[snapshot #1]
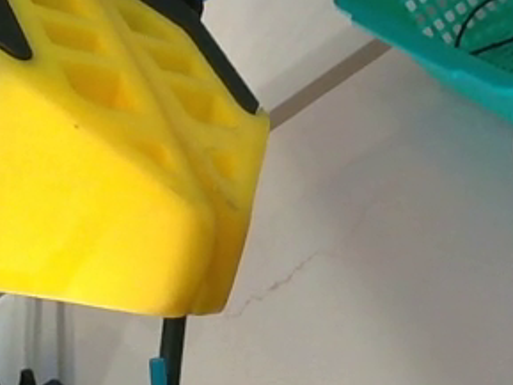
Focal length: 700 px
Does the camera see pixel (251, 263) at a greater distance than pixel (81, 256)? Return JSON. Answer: {"result": true}
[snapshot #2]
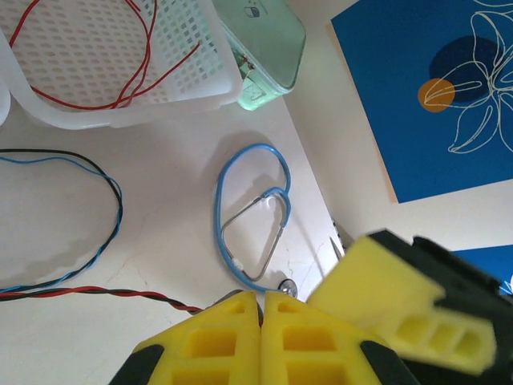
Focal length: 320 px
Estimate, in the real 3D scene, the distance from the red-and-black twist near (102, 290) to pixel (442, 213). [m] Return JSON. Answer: {"result_m": 0.625}
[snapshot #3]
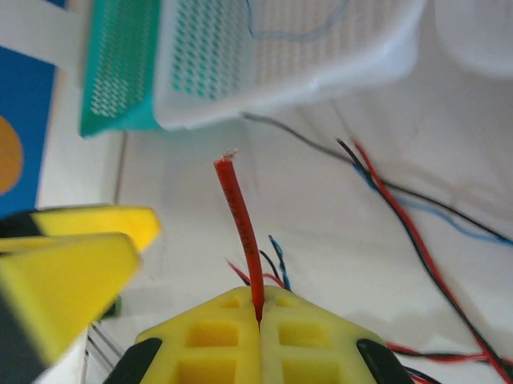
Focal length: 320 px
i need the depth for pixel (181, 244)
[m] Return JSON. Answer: {"result_m": 0.451}
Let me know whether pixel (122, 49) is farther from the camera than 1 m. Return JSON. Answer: {"result": false}
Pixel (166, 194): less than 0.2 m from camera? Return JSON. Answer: {"result": false}
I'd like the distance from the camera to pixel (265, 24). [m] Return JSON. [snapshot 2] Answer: {"result_m": 0.534}
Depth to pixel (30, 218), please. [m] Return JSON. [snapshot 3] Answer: {"result_m": 0.162}
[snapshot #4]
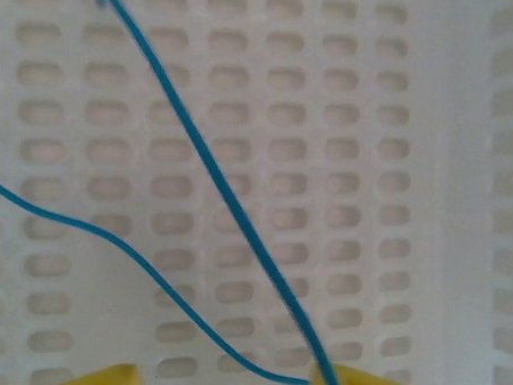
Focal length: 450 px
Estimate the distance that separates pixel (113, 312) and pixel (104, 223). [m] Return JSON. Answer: {"result_m": 0.022}
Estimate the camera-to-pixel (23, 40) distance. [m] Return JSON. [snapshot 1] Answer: {"result_m": 0.092}
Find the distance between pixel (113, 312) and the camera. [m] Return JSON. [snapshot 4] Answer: {"result_m": 0.108}
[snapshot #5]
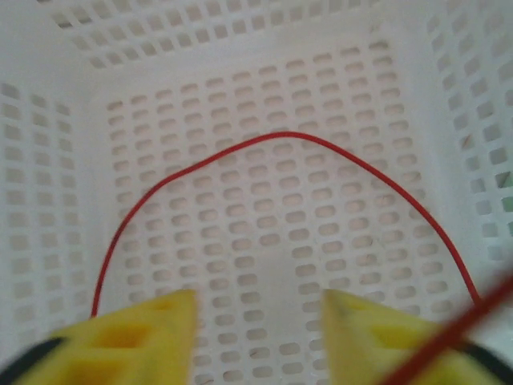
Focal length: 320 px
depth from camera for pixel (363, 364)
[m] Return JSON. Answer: {"result_m": 0.058}
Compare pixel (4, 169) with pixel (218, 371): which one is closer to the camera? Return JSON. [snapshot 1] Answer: {"result": "pixel (4, 169)"}
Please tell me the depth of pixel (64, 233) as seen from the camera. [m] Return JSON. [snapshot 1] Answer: {"result_m": 0.088}
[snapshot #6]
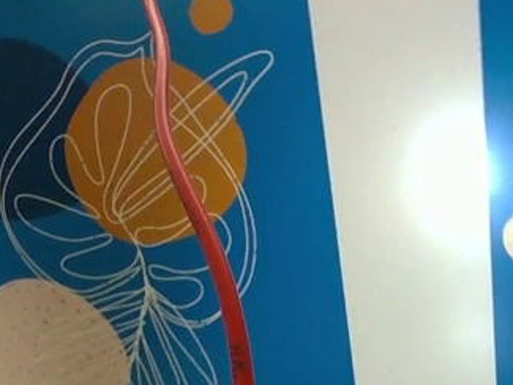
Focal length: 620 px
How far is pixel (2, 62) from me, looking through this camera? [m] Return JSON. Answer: {"result_m": 0.543}
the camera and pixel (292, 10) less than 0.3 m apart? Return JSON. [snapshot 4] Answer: {"result": true}
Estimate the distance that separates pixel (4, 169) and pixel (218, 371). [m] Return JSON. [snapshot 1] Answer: {"result_m": 0.429}
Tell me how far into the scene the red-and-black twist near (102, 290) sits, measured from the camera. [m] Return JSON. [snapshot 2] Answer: {"result_m": 0.329}
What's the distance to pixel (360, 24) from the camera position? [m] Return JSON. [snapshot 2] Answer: {"result_m": 0.622}
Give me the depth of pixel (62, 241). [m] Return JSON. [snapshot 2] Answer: {"result_m": 0.314}
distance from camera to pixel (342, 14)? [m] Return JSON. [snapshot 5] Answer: {"result_m": 0.169}
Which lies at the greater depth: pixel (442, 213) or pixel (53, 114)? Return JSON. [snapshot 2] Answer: {"result": "pixel (442, 213)"}
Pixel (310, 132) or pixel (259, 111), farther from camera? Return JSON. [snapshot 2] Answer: {"result": "pixel (310, 132)"}
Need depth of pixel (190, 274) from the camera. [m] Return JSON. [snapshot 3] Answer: {"result_m": 0.429}
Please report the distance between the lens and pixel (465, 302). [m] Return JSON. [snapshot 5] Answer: {"result_m": 0.153}
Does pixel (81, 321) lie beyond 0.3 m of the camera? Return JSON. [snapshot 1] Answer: {"result": true}
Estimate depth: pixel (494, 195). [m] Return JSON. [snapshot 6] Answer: {"result_m": 0.504}
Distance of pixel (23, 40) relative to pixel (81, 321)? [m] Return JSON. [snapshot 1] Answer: {"result_m": 0.578}
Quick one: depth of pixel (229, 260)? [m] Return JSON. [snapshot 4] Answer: {"result_m": 0.116}
